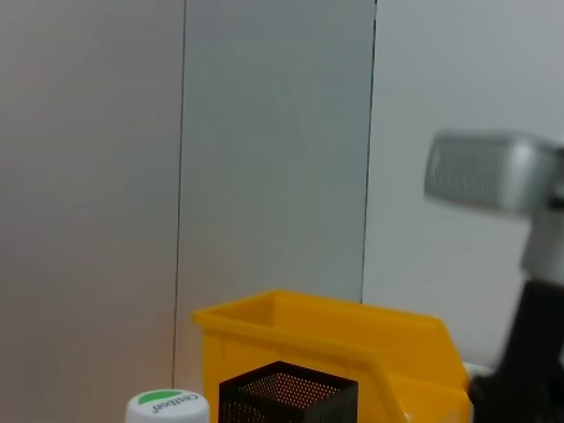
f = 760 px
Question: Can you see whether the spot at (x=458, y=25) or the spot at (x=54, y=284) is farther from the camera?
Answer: The spot at (x=458, y=25) is deeper.

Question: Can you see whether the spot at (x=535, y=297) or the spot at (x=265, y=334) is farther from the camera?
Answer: The spot at (x=265, y=334) is deeper.

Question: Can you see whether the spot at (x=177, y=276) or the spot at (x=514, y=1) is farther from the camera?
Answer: The spot at (x=514, y=1) is deeper.

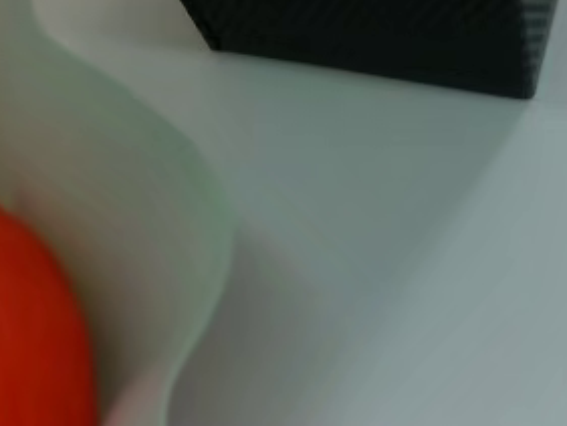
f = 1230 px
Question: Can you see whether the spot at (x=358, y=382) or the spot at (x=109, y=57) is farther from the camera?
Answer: The spot at (x=109, y=57) is deeper.

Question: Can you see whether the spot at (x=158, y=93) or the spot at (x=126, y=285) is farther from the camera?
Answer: The spot at (x=158, y=93) is deeper.

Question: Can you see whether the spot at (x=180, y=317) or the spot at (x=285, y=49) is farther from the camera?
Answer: The spot at (x=285, y=49) is deeper.

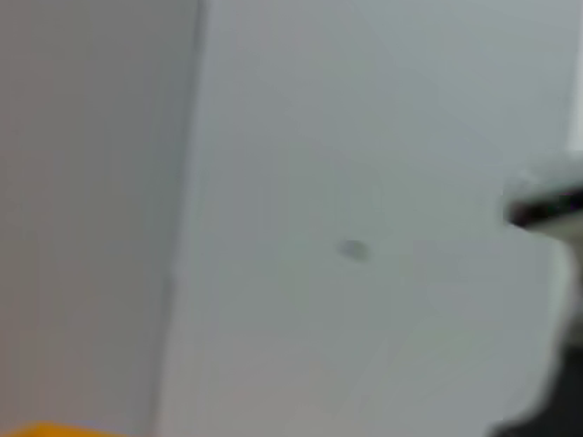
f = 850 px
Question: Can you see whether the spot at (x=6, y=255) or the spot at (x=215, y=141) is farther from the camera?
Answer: The spot at (x=215, y=141) is deeper.

